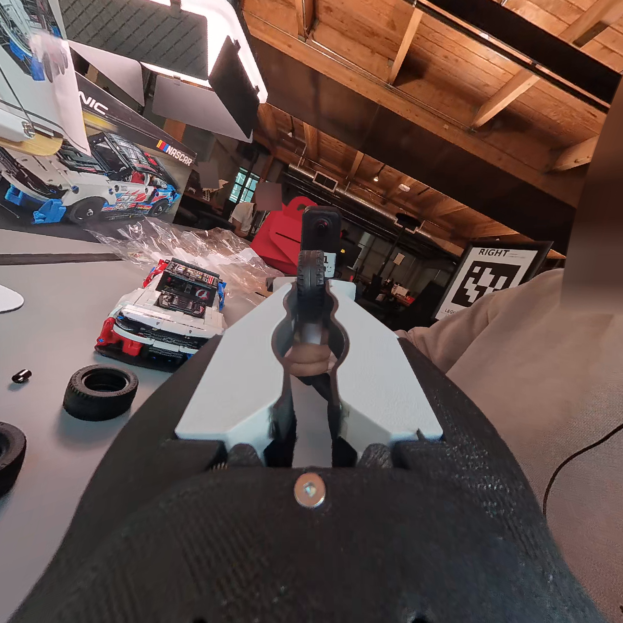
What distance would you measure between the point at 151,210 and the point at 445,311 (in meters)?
0.88

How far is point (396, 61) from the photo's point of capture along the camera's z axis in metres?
2.94

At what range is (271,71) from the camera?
363.4cm

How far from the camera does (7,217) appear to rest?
0.41 meters

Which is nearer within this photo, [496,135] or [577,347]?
[577,347]

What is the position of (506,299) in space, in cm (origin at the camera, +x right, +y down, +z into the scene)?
(25.8, -1.7, 34.7)

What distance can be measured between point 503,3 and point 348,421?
373.5 centimetres

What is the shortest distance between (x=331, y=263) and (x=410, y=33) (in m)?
3.63

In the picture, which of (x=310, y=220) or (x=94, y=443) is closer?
(x=94, y=443)

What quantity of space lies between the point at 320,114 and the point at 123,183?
424.0 centimetres

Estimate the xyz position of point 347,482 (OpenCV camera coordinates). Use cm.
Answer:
(0.7, 3.3, 5.1)

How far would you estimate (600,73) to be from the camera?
205.7 cm

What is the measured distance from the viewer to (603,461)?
0.17 m

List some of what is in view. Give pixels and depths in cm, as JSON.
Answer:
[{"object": "ribbed black rubber tyre", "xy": [312, 276], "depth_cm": 14.1}, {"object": "grey counter", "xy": [67, 320], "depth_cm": 27.9}, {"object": "brick-built model car", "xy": [161, 313], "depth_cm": 28.7}]

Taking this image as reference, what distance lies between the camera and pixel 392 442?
0.06 m

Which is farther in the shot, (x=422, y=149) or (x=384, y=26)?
(x=422, y=149)

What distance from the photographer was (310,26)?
128.46 inches

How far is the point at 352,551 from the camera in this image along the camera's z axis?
4.3 centimetres
